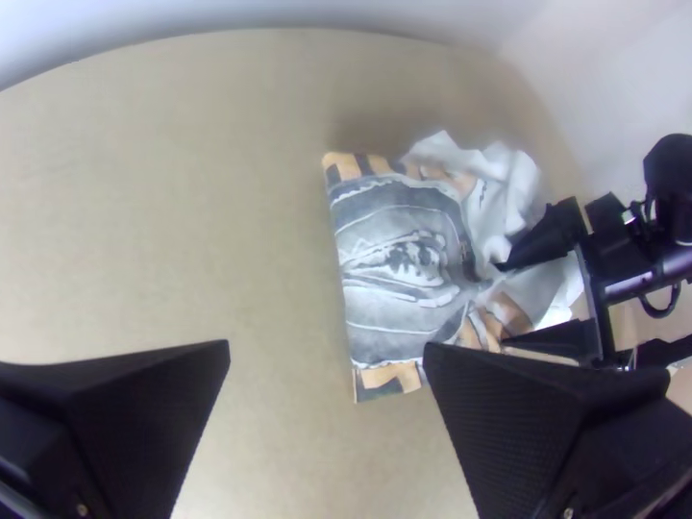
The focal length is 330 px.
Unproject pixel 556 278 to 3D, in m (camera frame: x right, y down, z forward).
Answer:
(0.211, 0.017, 0.283)

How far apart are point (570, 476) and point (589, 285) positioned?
0.242 meters

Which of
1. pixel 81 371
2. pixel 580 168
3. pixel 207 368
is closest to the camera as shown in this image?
pixel 81 371

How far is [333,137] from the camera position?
1.008 feet

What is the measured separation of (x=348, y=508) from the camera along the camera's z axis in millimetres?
212

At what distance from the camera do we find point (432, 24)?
26.16 inches

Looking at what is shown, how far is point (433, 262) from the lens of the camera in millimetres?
230

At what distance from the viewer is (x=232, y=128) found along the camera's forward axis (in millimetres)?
264

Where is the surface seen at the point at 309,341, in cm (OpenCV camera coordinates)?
(-2.6, 6.0, 23.5)

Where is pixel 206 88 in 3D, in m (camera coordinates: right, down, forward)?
(-0.130, -0.163, 0.265)

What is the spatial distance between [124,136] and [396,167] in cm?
22.9

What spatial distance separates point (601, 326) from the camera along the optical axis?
200 millimetres

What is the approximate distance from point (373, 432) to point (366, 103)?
330 millimetres

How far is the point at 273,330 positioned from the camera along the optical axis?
22.6 cm

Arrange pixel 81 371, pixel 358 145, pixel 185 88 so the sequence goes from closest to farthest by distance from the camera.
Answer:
pixel 81 371 → pixel 185 88 → pixel 358 145

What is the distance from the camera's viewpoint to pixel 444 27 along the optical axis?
27.06 inches

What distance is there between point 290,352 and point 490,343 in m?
0.170

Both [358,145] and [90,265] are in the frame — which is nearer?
[90,265]

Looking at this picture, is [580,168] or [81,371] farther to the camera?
[580,168]

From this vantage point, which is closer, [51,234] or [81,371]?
[81,371]

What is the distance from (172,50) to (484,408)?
1.261 ft

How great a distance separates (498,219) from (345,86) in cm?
21.8

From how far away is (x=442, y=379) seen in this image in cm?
9.6
